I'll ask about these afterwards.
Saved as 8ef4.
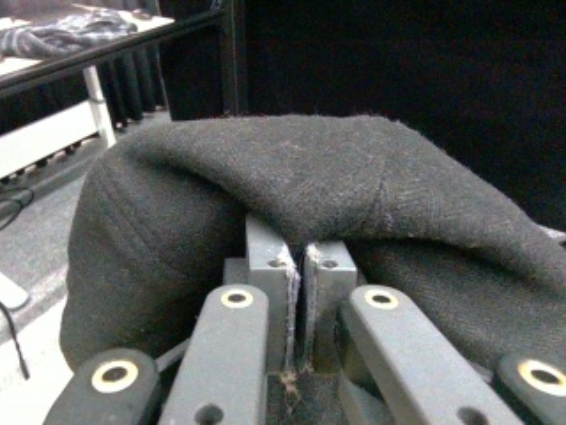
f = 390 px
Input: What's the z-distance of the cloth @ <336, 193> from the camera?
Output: The cloth @ <336, 193> sits about 0.087 meters away.
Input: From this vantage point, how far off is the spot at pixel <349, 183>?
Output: The depth is 0.088 meters.
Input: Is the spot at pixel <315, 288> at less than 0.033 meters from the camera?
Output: no
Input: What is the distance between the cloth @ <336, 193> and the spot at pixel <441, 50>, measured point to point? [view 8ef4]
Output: That's roughly 1.272 meters.
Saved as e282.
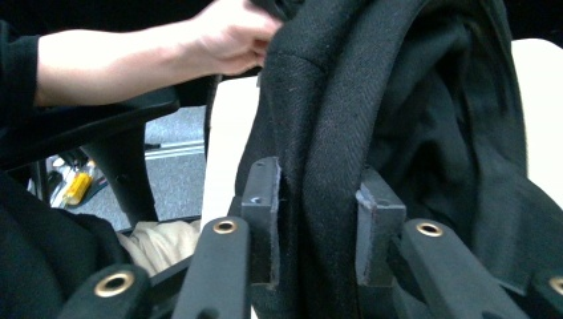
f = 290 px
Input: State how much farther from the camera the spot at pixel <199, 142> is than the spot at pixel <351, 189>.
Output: Roughly 1.347 meters farther from the camera.
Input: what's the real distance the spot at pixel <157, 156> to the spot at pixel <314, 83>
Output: About 1.447 meters.
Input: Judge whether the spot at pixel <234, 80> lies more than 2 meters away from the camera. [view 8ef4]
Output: no
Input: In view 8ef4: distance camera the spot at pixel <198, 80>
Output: Around 1.623 meters.
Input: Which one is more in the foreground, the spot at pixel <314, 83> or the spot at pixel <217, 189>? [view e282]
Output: The spot at pixel <314, 83> is nearer the lens.
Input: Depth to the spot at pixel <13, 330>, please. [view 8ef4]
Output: Its depth is about 1.184 meters.
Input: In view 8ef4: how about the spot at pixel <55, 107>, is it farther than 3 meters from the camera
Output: no
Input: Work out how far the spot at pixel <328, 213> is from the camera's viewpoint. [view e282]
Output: 0.087 meters, roughly.
